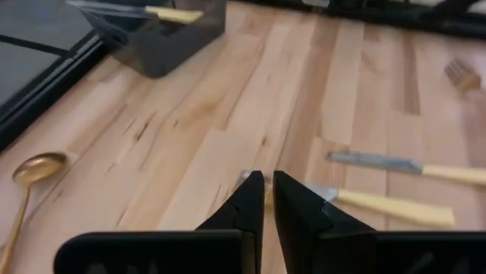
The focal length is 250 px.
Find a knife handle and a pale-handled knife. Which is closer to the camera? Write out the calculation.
Knife handle: pixel (430, 215), depth: about 25.1 cm
Pale-handled knife: pixel (461, 174), depth: about 27.7 cm
Comparison: 25.1 < 27.7
Answer: knife handle
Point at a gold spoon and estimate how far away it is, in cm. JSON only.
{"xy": [44, 164], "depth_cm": 27.4}
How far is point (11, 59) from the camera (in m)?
1.707
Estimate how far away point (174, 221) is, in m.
0.250
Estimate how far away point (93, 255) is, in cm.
3.5
